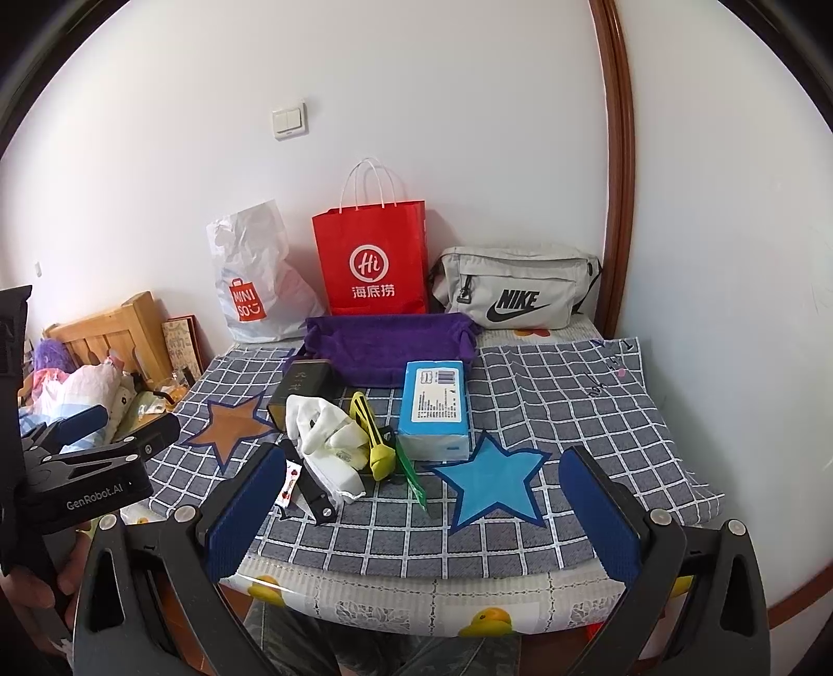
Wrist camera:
Is the width of the blue tissue pack too great for fingers that open to 0.2 m?
no
Thinking about the blue tissue pack, would the purple towel at (368,348) need to go farther away from the camera or closer to the camera to end up in the same spot?
closer
